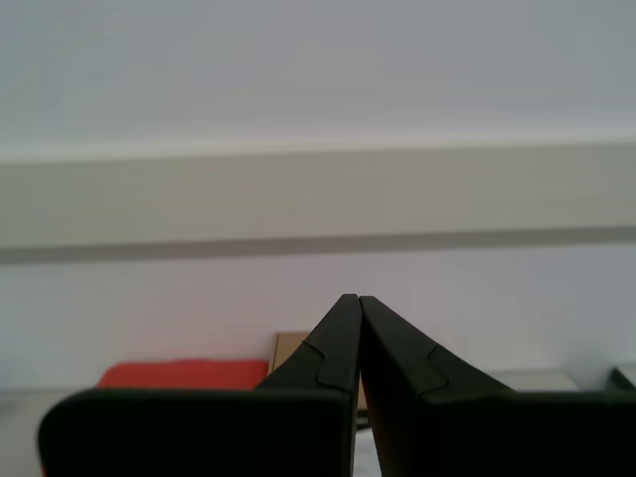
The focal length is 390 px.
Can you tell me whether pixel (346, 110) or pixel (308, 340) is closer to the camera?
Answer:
pixel (308, 340)
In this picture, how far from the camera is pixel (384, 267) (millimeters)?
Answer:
545
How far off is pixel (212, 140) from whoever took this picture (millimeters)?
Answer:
462
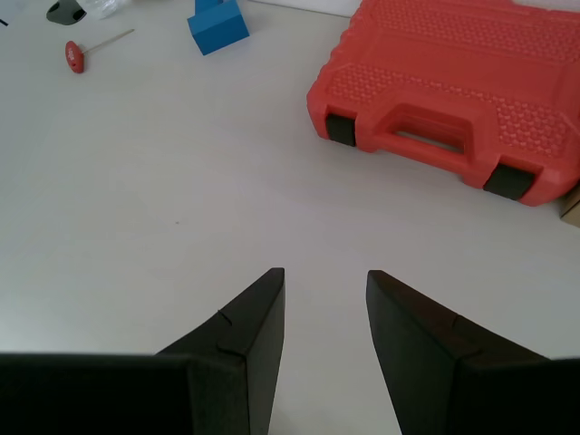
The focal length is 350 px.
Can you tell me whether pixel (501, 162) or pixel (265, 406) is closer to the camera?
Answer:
pixel (265, 406)
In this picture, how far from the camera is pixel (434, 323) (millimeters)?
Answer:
70
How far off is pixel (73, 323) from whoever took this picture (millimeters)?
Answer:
398
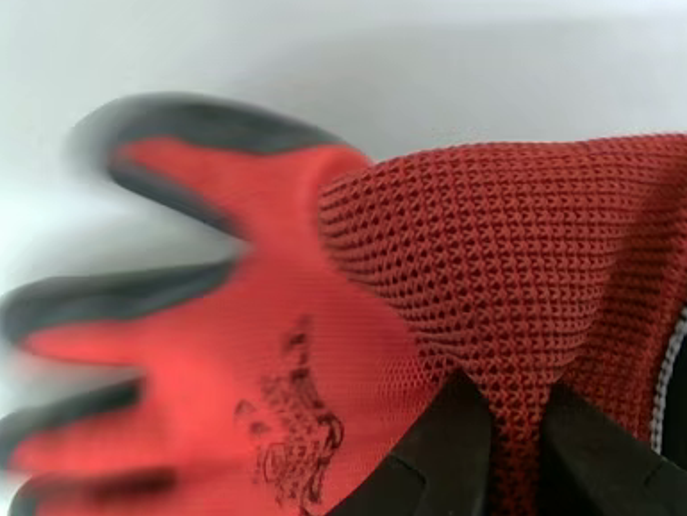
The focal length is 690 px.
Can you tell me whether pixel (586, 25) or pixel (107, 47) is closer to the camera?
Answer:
pixel (586, 25)
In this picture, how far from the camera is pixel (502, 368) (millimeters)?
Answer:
94
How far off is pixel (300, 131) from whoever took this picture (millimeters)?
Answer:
211
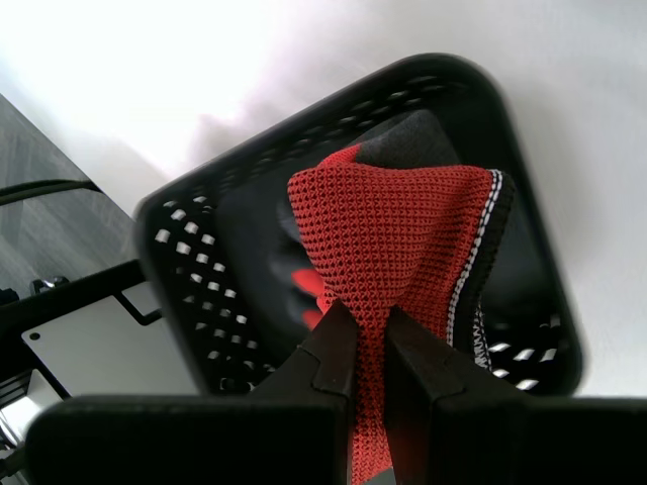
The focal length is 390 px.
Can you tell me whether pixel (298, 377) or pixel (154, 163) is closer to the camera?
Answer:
pixel (298, 377)
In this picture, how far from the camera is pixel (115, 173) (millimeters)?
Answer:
280
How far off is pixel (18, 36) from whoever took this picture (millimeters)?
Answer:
278
